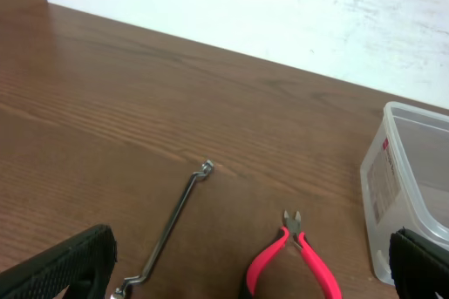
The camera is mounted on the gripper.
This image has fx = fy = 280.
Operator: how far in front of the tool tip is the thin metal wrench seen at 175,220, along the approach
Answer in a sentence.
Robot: Counting only the direction the gripper points, the thin metal wrench seen at 175,220 is ahead of the jaw tips by 5.5 inches.
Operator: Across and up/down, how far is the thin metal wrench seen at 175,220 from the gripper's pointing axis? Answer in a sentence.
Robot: The in-plane displacement from the gripper axis to the thin metal wrench seen at 175,220 amounts to 2.9 inches to the left and 4.5 inches down.
